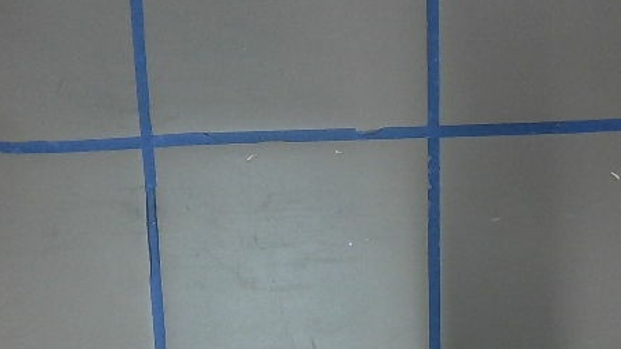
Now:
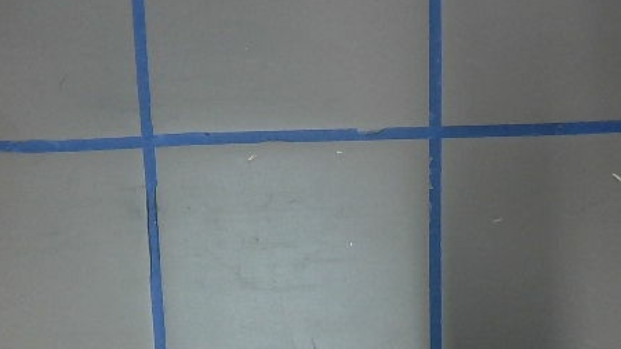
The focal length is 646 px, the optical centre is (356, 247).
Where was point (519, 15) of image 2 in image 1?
[517, 14]
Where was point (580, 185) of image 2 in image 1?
[578, 184]
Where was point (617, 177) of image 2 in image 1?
[616, 175]
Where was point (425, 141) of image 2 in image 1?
[424, 140]
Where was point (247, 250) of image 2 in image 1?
[247, 250]
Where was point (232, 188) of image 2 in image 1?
[231, 188]
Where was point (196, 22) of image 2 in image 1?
[195, 23]
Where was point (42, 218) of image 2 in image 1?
[41, 219]
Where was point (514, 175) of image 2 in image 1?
[512, 174]
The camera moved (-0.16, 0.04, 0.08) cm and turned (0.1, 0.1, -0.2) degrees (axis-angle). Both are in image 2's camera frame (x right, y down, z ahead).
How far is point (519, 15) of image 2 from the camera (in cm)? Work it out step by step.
Match in image 1: (517, 14)
Lens distortion: small
Without the rotation = (517, 14) rotated by (-0.1, -0.1, 0.2) degrees = (517, 16)
Shift in x = 517 - 519 = -2 px, too small to triangulate
Estimated depth ≈ 51.3 cm
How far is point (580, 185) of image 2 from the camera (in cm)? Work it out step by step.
Match in image 1: (578, 184)
Lens distortion: small
Without the rotation = (578, 184) rotated by (-0.1, -0.1, 0.2) degrees = (577, 186)
Shift in x = 577 - 580 = -3 px, too small to triangulate
Estimated depth ≈ 52.9 cm
